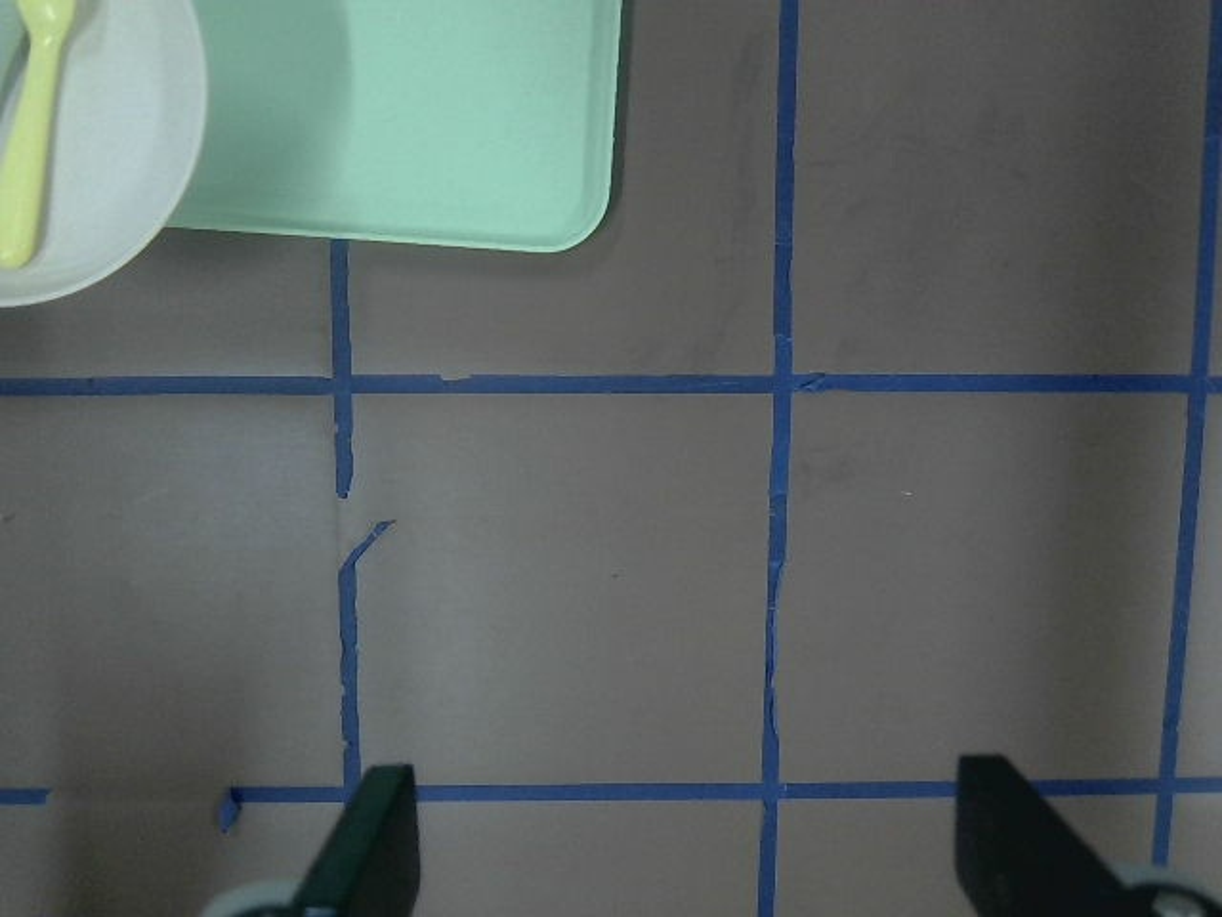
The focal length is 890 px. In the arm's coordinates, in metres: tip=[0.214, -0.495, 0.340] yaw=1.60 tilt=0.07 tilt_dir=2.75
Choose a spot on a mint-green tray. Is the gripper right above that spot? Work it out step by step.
Mint-green tray: pixel (440, 123)
Going straight down, the gripper lands at: (626, 539)
Gap right in the image ≈ -0.094 m
Gap up in the image ≈ 0.223 m
Image right, in the arm's axes = (cos(yaw), sin(yaw)) = (cos(1.60), sin(1.60)) = (-0.029, 1.000)
Image up, in the arm's axes = (-sin(yaw), cos(yaw)) = (-1.000, -0.029)
Move = gap right × image right + gap up × image up = -0.094 × (-0.029, 1.000) + 0.223 × (-1.000, -0.029) = (-0.220, -0.100) m
Target = tip + move = (0.214, -0.495) + (-0.220, -0.100) = (-0.006, -0.595) m
Length of the move = √((-0.220)² + (-0.100)²) = 0.242 m
Lined up (within 0.02 m)? 0.242 ≥ 0.02, so no
